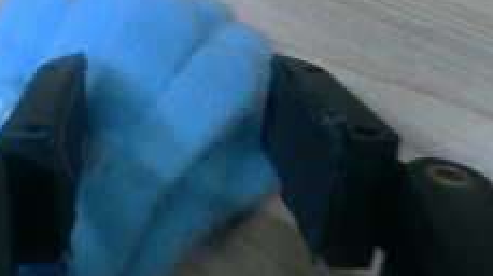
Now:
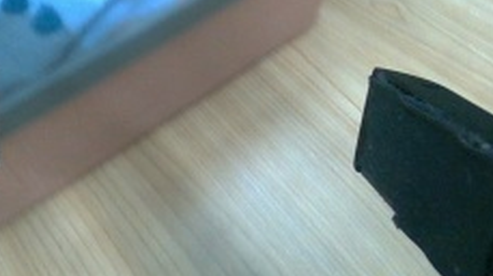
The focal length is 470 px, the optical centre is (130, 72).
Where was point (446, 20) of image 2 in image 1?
out of view
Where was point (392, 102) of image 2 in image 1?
on the gripper
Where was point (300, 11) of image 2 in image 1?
out of view
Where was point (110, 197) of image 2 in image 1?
out of view
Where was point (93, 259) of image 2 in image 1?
out of view
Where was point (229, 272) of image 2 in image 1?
out of view
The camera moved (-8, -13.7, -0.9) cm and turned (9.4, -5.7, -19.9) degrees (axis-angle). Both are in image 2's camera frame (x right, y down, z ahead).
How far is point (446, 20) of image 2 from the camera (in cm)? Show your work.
Same point in image 1: out of view, so can't triangulate
Depth ≈ 26.2 cm
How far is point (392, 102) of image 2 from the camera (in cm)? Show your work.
Same point in image 1: it moves with the camera, so can't triangulate
Depth ≈ 8.2 cm
